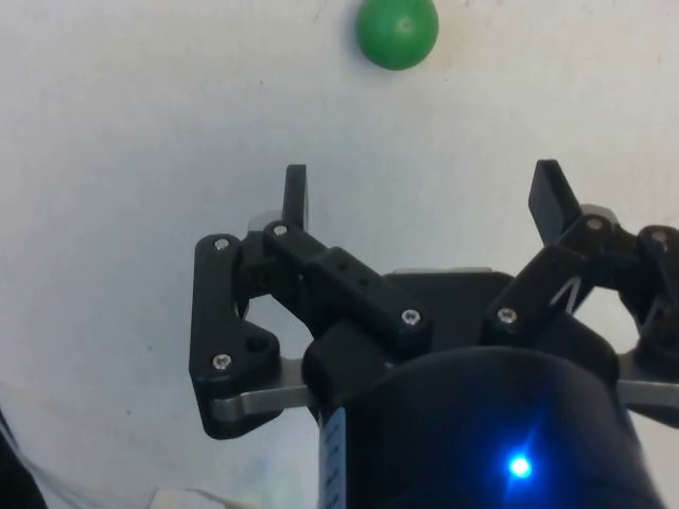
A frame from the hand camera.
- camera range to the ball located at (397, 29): 32.4 centimeters
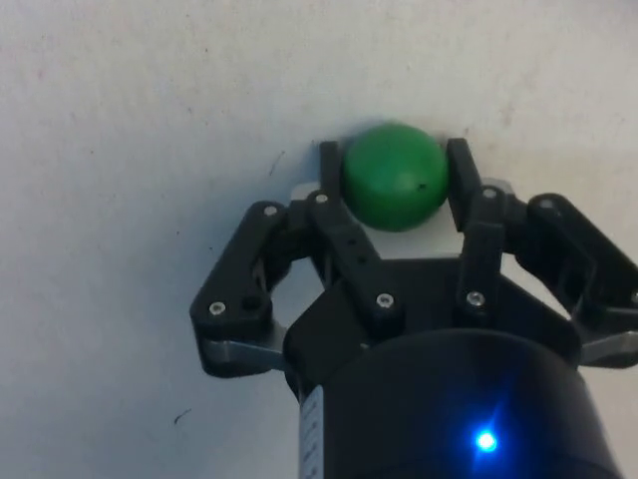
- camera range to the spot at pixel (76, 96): 23.5 centimeters
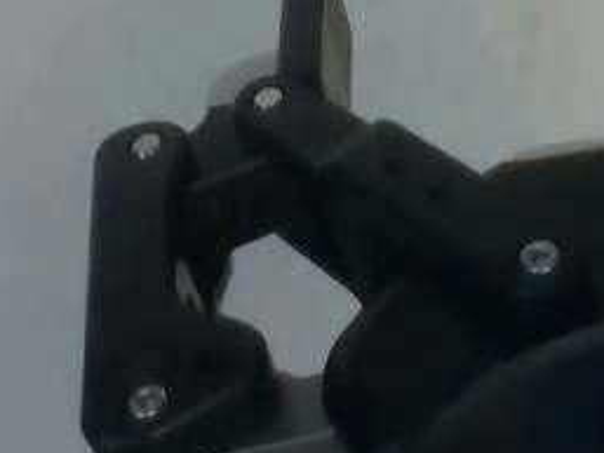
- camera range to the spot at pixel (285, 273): 51.3 centimeters
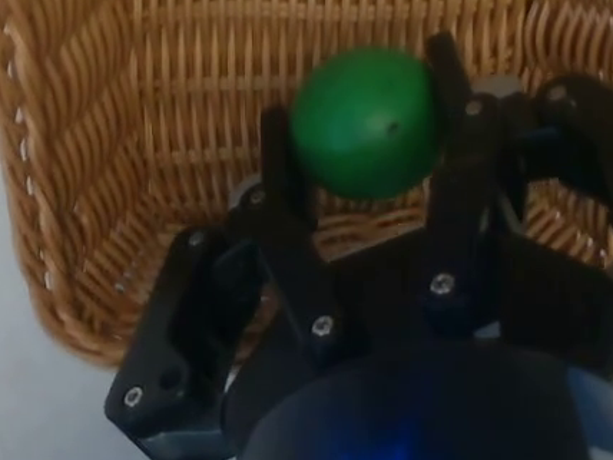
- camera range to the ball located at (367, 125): 20.6 centimeters
